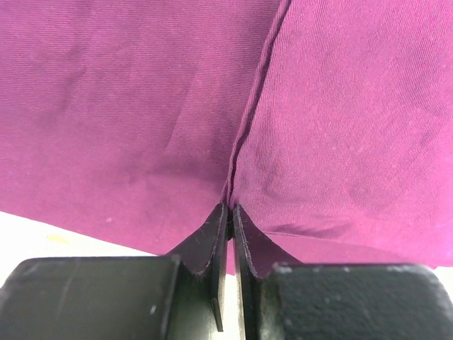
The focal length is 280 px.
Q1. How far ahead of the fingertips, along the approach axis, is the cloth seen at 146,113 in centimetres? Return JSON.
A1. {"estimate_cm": 3.8}

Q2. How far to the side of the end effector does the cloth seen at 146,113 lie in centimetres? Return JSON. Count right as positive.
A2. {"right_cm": -4.4}

